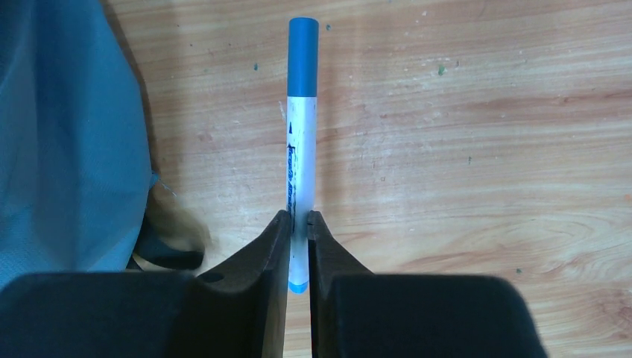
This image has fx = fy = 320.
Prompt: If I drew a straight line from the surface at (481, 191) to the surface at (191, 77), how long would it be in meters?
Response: ~0.18 m

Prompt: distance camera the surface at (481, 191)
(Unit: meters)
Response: ~0.19 m

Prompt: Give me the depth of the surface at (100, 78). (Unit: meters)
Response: ~0.17 m

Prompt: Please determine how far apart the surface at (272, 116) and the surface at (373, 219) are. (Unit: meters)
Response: ~0.09 m

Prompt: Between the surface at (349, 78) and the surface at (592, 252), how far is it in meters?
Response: ~0.18 m

